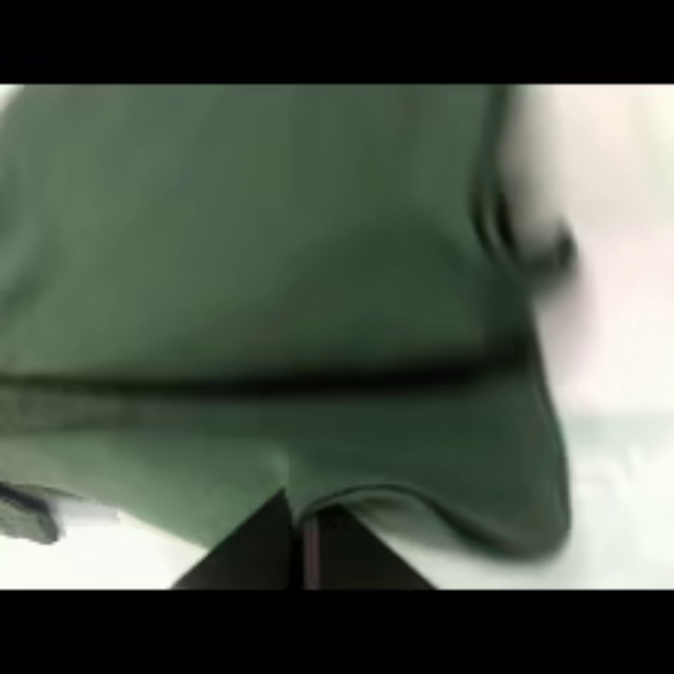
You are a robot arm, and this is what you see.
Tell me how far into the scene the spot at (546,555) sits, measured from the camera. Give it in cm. 22.7 cm
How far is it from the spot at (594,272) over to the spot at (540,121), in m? 0.043 m
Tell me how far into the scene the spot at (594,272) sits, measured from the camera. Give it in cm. 18.9 cm
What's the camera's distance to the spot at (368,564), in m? 0.141 m
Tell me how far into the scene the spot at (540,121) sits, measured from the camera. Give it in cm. 18.7 cm
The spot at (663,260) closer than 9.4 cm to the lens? No
